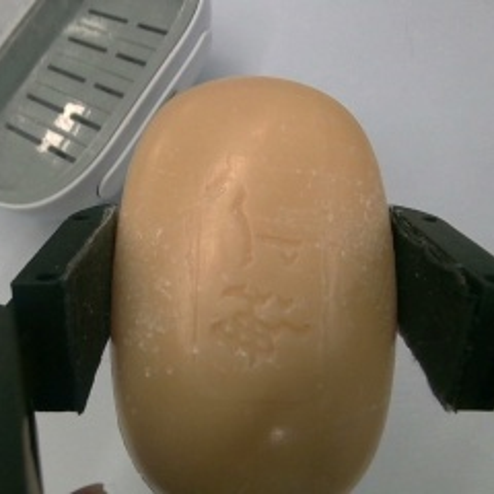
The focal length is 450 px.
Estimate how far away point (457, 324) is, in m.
0.076
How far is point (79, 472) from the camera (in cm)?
18.9
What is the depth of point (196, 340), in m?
0.080
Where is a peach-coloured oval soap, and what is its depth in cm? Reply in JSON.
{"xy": [254, 266], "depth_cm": 8.2}
